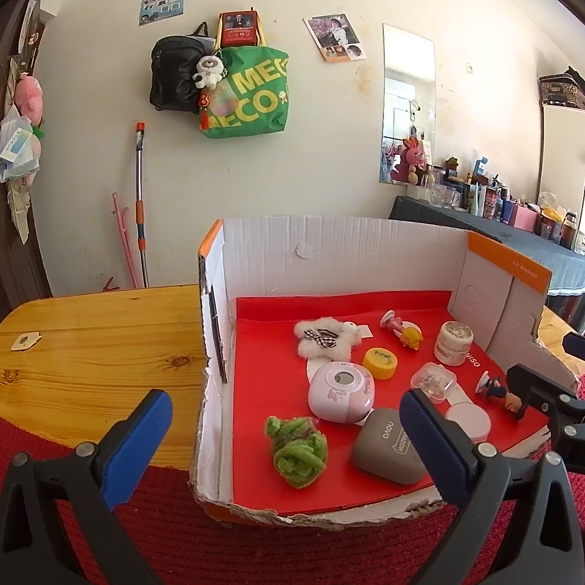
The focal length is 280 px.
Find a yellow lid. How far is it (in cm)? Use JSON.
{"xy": [379, 363], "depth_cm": 21.8}
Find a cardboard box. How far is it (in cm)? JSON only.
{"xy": [330, 252], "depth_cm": 27.0}
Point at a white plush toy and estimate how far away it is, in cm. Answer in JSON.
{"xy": [328, 338], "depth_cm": 24.0}
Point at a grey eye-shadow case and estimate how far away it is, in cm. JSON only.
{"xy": [388, 452], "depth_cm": 13.4}
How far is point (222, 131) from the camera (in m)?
0.846
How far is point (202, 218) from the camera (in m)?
1.131
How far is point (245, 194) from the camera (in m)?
1.106
